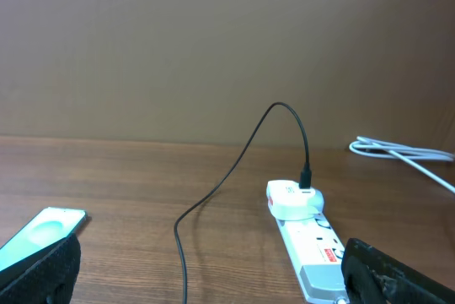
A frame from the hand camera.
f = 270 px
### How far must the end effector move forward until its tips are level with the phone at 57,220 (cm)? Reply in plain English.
The remaining forward travel before the fingers are even with the phone at 57,220 is 22.6 cm.

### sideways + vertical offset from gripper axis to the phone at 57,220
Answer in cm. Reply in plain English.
In gripper coordinates, pointing the fingers straight at the phone at 57,220 calls for a shift of 21.3 cm left and 17.1 cm down.

